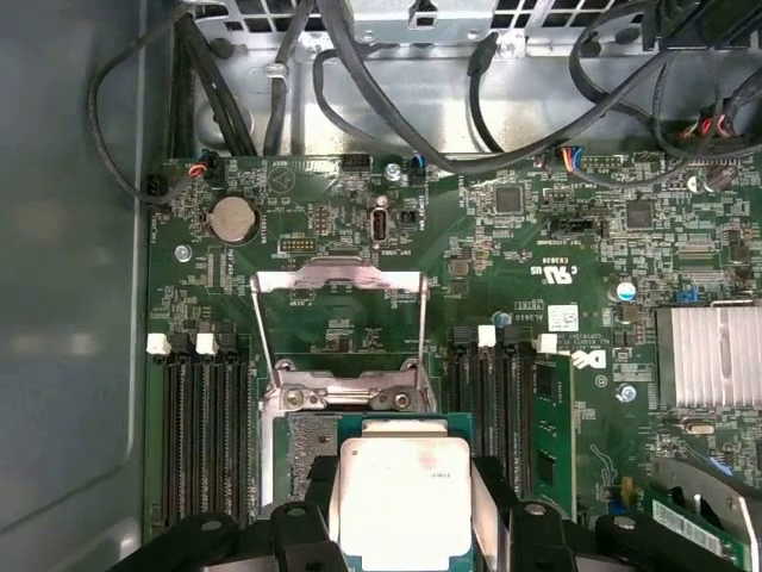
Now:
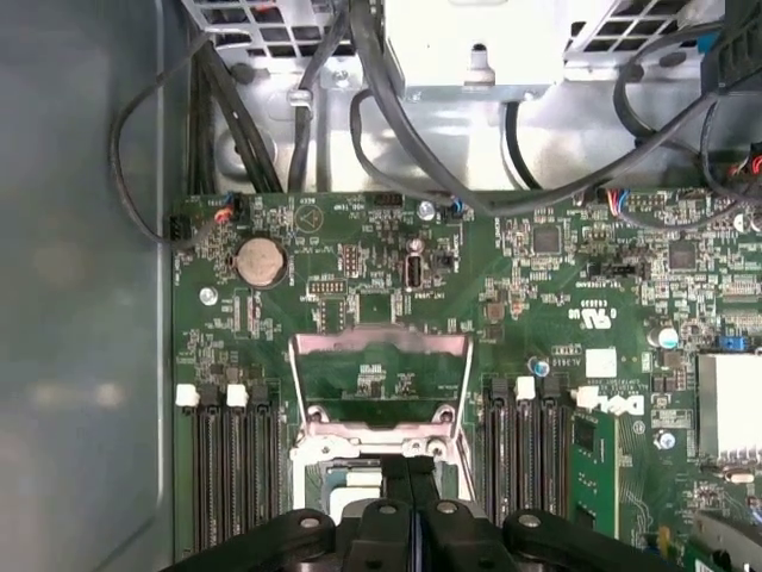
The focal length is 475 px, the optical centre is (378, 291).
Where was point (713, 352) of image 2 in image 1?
[671, 306]
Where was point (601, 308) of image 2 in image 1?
[562, 264]
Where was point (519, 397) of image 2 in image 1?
[481, 344]
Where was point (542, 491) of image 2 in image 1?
[507, 443]
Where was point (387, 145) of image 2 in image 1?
[359, 115]
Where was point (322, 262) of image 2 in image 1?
[293, 221]
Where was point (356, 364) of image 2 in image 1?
[325, 318]
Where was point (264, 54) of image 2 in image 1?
[242, 28]
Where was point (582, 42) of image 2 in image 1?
[540, 16]
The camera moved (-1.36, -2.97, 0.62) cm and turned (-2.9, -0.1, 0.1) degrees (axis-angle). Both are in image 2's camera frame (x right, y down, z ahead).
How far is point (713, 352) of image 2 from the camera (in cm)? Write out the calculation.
Match in image 1: (671, 306)
Lens distortion: small
Corrected for the turn = (671, 306) rotated by (2.9, 0.1, -0.1) degrees = (672, 281)
Shift in y = 281 − 352 = -71 px
Pixels from centre = 281 − 291 = -10 px
Depth = (focal length × move down − pixels from centre × move ahead) ÷ shift = (475 × (-2.97) − (-10) × 0.62) ÷ (-71) = (-1410.75 − (-6.2)) ÷ (-71) = -1404.55 ÷ (-71) = 19.8 cm
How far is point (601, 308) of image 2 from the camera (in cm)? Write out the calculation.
Match in image 1: (562, 264)
Lens distortion: small
Corrected for the turn = (562, 264) rotated by (2.9, 0.1, -0.1) degrees = (564, 239)
Shift in y = 239 − 308 = -69 px
Pixels from centre = 239 − 291 = -52 px
Depth = (focal length × move down − pixels from centre × move ahead) ÷ shift = (475 × (-2.97) − (-52) × 0.62) ÷ (-69) = (-1410.75 − (-32.24)) ÷ (-69) = -1378.51 ÷ (-69) = 20.0 cm
